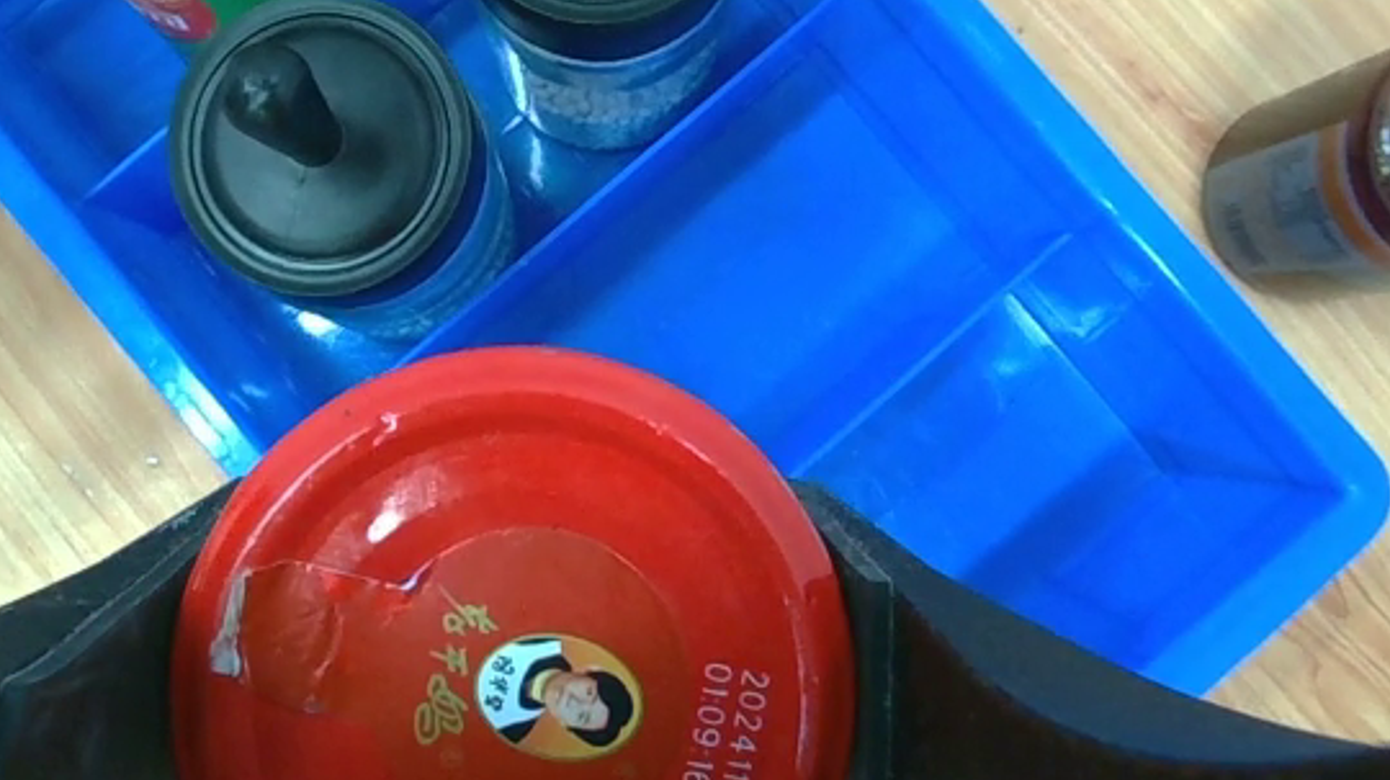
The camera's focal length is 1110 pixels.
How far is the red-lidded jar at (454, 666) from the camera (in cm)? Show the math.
True size ≈ 6.3 cm
Opposite edges: (176, 666), (850, 666)
Size in pixels = 850 - 176 = 674 px
Distance from the camera = focal length * true size / size in pixels = 1110 * 6.3 / 674 = 10.4 cm
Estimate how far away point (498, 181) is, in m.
0.257
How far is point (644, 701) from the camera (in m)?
0.101
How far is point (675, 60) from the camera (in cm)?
25.2
